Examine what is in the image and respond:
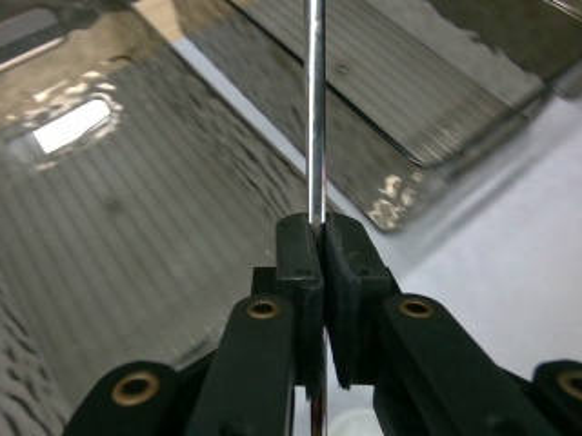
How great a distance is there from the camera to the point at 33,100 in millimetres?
294

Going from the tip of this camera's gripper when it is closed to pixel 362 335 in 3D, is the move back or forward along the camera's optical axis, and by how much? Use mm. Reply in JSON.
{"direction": "back", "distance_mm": 36}

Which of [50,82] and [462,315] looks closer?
[462,315]

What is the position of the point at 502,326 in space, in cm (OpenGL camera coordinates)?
(11.8, -6.1, -22.2)

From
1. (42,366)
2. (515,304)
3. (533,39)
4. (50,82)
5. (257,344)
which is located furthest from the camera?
(50,82)

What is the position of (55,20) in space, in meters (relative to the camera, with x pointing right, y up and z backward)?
(-0.165, 0.138, -0.271)

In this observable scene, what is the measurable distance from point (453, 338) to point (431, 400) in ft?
0.04

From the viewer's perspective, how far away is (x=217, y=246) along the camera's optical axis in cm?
24.0

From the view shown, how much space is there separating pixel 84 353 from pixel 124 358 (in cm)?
2.2

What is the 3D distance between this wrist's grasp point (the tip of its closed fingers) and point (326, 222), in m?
0.01

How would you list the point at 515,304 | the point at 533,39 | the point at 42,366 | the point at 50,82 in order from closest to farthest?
the point at 42,366
the point at 515,304
the point at 533,39
the point at 50,82

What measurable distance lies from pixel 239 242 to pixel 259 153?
66mm

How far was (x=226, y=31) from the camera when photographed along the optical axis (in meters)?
0.26

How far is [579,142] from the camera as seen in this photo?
0.28 metres

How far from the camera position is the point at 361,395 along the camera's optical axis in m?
0.20

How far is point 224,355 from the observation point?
0.06m

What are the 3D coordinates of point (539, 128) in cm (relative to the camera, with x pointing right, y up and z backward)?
(18.0, 6.6, -28.9)

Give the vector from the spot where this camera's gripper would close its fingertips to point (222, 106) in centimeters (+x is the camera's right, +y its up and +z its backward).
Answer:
(-4.2, 6.5, -8.7)

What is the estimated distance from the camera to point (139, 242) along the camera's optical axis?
0.24m

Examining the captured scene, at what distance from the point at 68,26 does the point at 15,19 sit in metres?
0.03

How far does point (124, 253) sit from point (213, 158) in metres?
0.09

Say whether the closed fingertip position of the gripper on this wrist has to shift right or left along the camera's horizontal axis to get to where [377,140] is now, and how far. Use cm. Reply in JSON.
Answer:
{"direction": "right", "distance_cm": 3.5}

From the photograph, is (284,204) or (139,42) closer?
(284,204)

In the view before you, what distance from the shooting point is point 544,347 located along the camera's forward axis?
0.22 metres

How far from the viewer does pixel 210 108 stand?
0.724ft

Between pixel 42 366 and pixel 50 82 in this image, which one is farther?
pixel 50 82

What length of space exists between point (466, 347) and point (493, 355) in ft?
0.60
